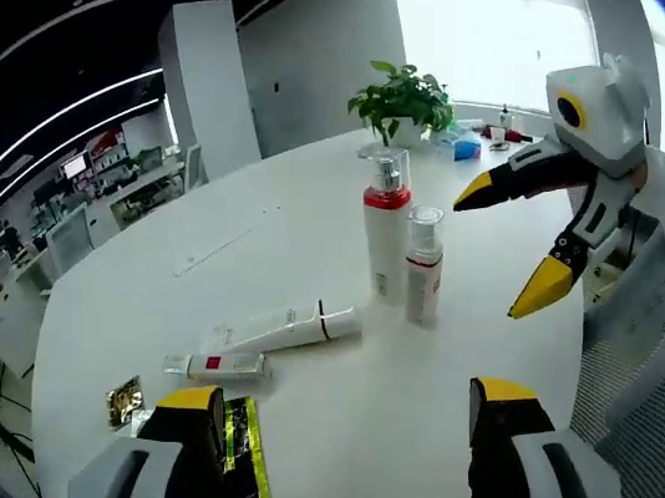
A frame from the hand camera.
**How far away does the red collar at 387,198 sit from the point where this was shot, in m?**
Around 0.227 meters.

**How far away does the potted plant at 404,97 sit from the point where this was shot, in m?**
Around 0.778 meters.

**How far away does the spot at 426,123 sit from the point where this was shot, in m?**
Around 0.876 meters.

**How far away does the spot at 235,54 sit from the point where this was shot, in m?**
Around 2.268 meters.

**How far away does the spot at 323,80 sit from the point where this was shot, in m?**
Around 2.593 meters.

